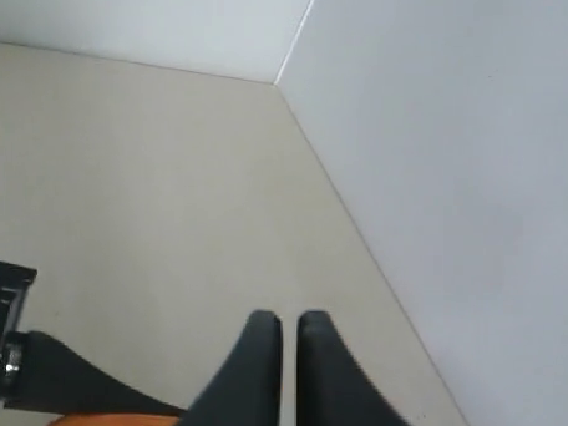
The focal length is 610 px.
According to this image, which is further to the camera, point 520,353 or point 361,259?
point 361,259

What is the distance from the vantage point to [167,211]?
60.7 cm

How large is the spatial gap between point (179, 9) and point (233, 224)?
0.29 metres

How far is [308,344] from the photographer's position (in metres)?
0.10

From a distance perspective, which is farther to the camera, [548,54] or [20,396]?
[548,54]

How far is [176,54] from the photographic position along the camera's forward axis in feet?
2.59

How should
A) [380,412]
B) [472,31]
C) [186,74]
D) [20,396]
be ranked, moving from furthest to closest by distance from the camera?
[186,74] > [472,31] > [20,396] > [380,412]

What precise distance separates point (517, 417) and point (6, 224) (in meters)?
0.45

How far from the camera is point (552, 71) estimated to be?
475 mm

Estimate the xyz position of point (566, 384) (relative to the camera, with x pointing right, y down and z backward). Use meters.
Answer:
(0.211, 0.128, -0.460)

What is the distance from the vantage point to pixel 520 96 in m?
0.50

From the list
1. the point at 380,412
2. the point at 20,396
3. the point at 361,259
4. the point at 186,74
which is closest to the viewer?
the point at 380,412

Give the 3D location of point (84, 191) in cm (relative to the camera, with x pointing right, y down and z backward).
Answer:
(-18.8, -2.1, -58.6)

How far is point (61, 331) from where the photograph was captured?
466mm

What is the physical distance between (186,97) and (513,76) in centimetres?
42.0

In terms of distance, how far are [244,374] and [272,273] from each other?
1.664 ft

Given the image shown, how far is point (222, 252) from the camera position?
0.59 metres

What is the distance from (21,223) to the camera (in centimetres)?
52.9

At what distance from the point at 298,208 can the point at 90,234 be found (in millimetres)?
237

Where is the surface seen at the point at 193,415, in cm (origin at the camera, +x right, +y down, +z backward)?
(-1.2, 2.6, -8.1)

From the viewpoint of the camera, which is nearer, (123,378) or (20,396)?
(20,396)

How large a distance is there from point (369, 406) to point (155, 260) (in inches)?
19.13

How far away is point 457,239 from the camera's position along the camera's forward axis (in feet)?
1.83
